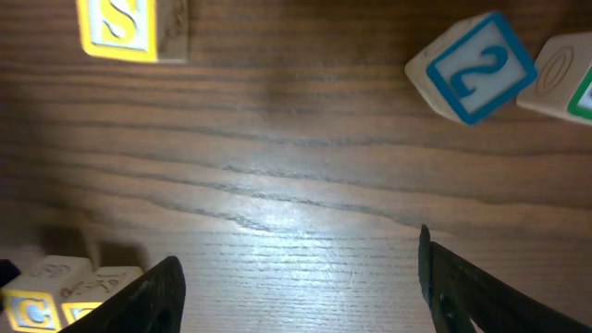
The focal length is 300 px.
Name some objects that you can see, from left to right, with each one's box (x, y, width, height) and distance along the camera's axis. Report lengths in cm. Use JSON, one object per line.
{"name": "wooden alphabet block", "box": [1, 255, 91, 77], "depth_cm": 16.2}
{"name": "wooden alphabet block", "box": [62, 266, 80, 58], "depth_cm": 17.4}
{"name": "wooden alphabet block", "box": [77, 0, 112, 63], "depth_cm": 11.2}
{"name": "wooden alphabet block", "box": [405, 12, 132, 113], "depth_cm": 10.6}
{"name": "wooden alphabet block", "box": [517, 32, 75, 93], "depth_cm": 11.2}

